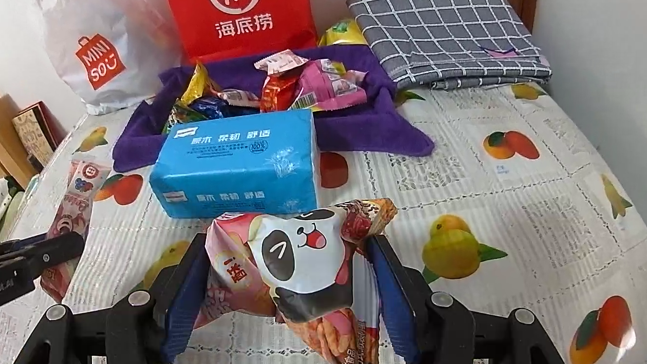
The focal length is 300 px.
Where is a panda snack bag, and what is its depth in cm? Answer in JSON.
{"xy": [305, 270], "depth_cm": 9.1}
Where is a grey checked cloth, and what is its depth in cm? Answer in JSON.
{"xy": [437, 37], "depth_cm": 42.4}
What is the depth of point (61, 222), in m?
0.167
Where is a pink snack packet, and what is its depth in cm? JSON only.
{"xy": [326, 85], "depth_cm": 33.8}
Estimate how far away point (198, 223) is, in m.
0.281
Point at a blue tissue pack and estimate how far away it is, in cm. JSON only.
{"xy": [259, 162], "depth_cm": 24.6}
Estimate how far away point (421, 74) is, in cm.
36.9
